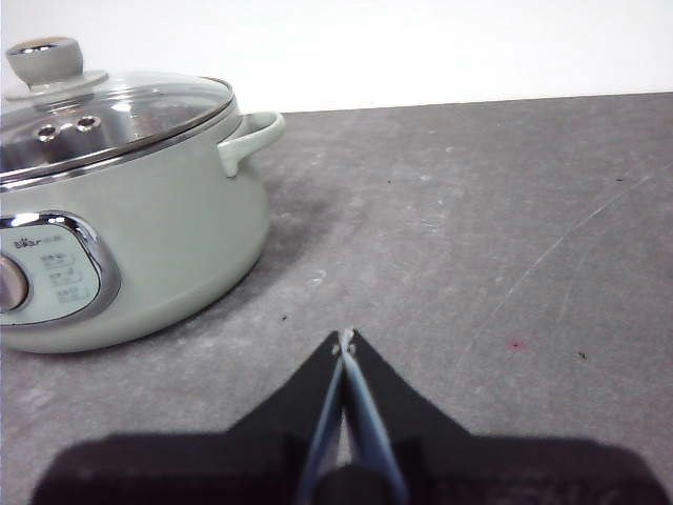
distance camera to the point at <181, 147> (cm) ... 29.7
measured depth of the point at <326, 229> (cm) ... 45.1
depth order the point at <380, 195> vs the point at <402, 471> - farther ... point at <380, 195>
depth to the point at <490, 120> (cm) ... 64.7
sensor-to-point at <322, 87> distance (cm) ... 78.2
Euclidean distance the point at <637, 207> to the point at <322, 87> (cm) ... 52.5
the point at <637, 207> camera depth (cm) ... 41.1
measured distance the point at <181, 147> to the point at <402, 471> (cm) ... 27.2
